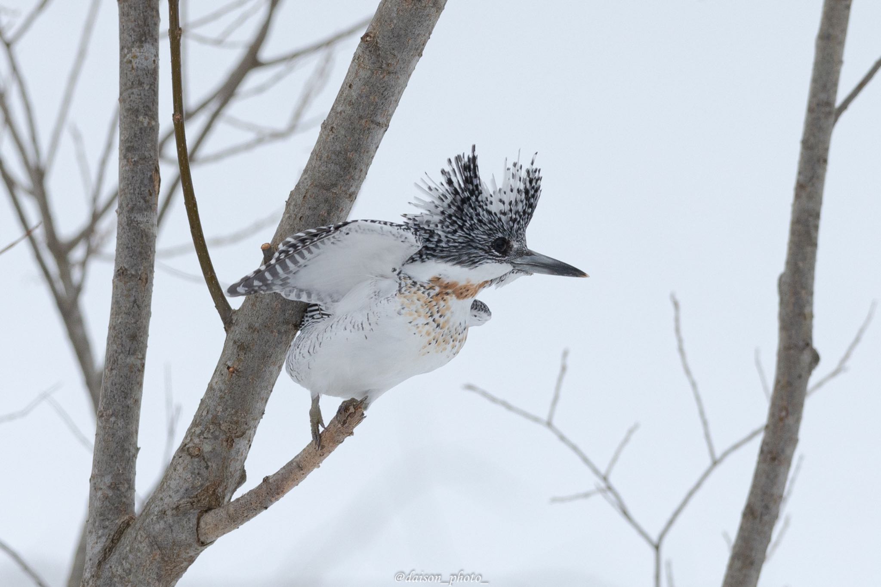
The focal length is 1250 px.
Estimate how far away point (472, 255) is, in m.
1.095
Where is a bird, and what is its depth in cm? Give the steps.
Position in the image: (401, 282)
Opposite edges: (285, 359), (539, 193)
Apparent size = sqrt((539 - 285)**2 + (359 - 193)**2) = 303 px
Physical size ~ 26.7 cm
Depth = focal length * physical size / apparent size = 1250 * 26.7 / 303 = 110.1 cm
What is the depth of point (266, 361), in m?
1.155
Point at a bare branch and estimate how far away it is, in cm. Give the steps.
Position in the image: (793, 308)
Opposite edges: (753, 585), (837, 0)
Apparent size = sqrt((837 - 753)**2 + (585 - 0)**2) = 591 px
Physical size ~ 61.8 cm
Depth = focal length * physical size / apparent size = 1250 * 61.8 / 591 = 130.7 cm
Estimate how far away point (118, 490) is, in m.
1.200
